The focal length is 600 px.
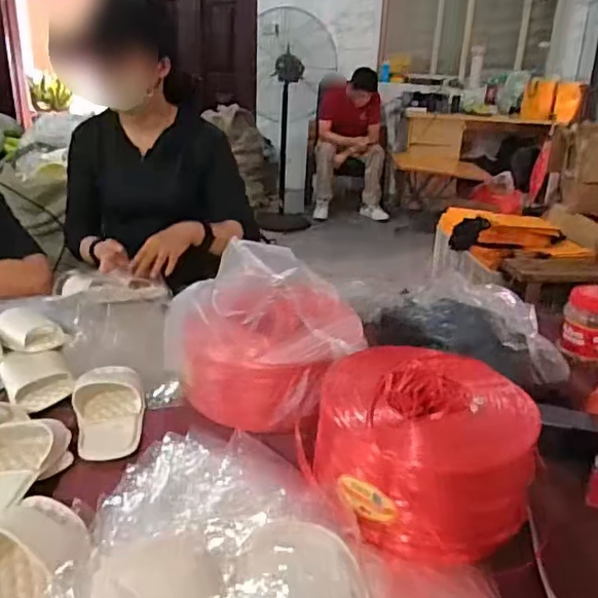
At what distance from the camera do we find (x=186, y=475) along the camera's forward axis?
2.206 ft

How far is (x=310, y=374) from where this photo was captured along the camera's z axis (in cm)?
85.1

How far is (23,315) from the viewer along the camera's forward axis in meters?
1.193

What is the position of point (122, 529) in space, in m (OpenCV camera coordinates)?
(-0.179, 0.234, 0.605)

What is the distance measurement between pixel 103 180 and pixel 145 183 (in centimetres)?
10.5

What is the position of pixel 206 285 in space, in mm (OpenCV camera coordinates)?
(-158, -24, 1015)

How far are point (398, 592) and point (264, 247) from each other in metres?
0.594

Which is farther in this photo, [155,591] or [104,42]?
[104,42]

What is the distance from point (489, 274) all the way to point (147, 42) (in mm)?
1910

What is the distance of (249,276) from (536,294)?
190.7 centimetres

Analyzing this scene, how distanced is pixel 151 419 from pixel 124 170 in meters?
0.786

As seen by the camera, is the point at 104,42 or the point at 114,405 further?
the point at 104,42

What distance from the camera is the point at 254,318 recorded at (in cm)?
90.3

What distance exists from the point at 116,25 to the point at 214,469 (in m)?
1.053

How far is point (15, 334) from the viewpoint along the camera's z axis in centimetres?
112.6

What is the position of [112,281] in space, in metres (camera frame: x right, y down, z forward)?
(-0.399, -0.038, 1.275)

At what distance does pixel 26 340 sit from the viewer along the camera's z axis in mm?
1098

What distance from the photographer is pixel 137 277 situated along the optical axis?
1.283 m

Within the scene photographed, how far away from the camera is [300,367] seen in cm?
83.6

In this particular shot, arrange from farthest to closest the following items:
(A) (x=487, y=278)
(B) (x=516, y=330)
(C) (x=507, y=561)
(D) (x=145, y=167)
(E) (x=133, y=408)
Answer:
(A) (x=487, y=278), (D) (x=145, y=167), (B) (x=516, y=330), (E) (x=133, y=408), (C) (x=507, y=561)

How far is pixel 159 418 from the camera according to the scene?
0.898m

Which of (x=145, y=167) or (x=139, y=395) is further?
(x=145, y=167)

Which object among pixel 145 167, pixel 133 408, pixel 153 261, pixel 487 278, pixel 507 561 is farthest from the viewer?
pixel 487 278
